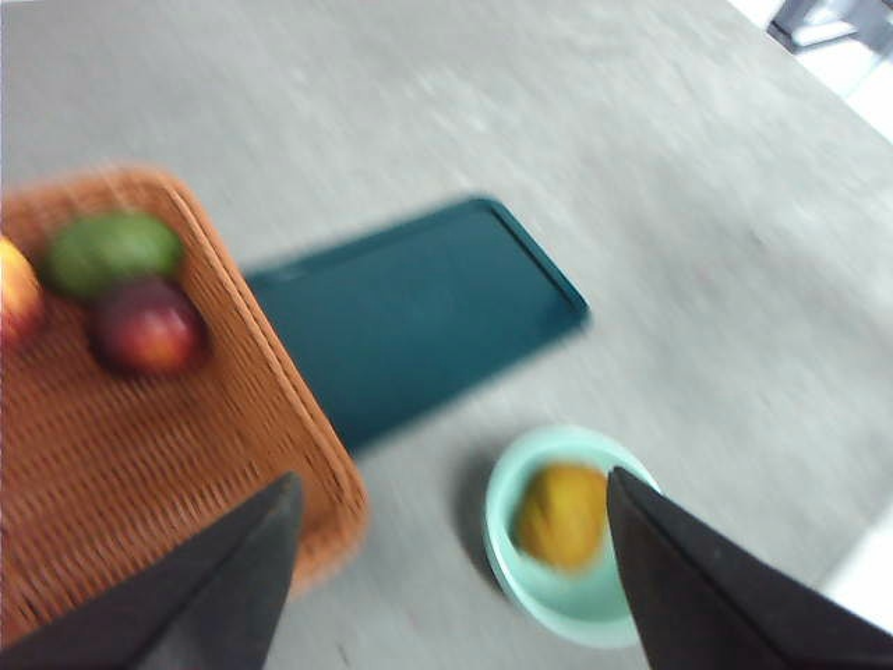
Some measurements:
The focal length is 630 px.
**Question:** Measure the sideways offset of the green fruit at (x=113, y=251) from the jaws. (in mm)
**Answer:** Left: 207 millimeters.

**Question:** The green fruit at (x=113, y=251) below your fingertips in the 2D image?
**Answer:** No.

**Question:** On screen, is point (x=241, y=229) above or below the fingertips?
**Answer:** Above.

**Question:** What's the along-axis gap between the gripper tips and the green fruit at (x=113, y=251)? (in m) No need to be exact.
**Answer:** 0.27 meters.

